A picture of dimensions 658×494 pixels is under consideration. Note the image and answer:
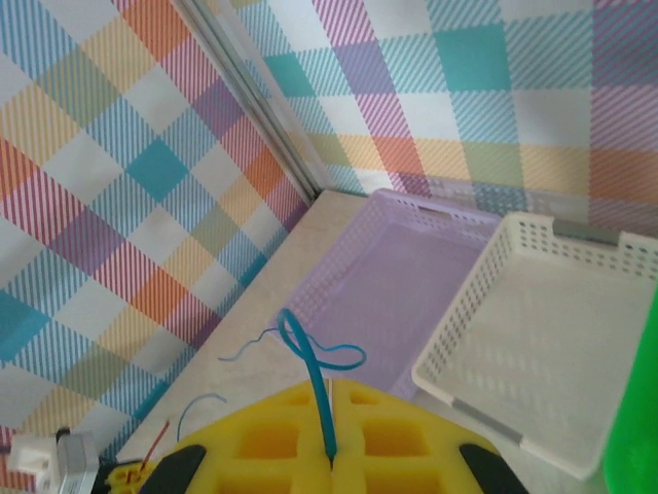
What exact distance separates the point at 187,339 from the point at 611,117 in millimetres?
822

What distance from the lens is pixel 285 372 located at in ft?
2.305

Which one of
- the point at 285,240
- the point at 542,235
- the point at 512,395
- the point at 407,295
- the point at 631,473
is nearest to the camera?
the point at 631,473

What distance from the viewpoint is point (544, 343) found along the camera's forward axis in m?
0.541

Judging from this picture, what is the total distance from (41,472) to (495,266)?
0.579 meters

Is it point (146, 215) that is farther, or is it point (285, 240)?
point (285, 240)

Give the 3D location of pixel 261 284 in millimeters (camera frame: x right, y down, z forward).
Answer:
(-134, 77, 868)

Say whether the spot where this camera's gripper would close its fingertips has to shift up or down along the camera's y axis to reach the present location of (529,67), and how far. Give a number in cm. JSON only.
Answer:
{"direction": "up", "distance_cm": 24.9}

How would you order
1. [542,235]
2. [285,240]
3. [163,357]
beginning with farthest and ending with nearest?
[285,240] → [163,357] → [542,235]

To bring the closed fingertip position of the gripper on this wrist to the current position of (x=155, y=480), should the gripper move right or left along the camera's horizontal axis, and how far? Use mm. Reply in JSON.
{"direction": "left", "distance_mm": 25}

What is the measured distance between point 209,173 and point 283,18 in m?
0.327

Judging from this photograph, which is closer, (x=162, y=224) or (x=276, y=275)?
(x=162, y=224)

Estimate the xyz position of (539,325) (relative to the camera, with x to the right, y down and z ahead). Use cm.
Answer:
(29.9, 10.7, 55.8)

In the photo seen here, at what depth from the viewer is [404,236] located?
772 millimetres

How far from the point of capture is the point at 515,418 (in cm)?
50.4

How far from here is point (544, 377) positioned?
51.7 centimetres

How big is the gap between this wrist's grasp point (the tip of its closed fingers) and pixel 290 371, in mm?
635

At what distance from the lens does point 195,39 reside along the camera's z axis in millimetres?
735

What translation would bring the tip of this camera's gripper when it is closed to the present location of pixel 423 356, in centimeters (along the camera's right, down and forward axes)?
(12.6, 10.4, 42.8)

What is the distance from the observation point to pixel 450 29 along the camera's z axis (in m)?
0.491

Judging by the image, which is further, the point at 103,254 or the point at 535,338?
the point at 103,254

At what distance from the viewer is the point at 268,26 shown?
0.667 meters

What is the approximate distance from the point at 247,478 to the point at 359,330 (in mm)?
638

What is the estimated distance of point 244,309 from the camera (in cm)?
84.4

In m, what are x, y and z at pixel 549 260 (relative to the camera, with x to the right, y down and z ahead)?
(0.341, 0.019, 0.607)

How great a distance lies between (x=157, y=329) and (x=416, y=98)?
648 mm

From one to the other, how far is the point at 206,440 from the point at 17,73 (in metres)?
0.706
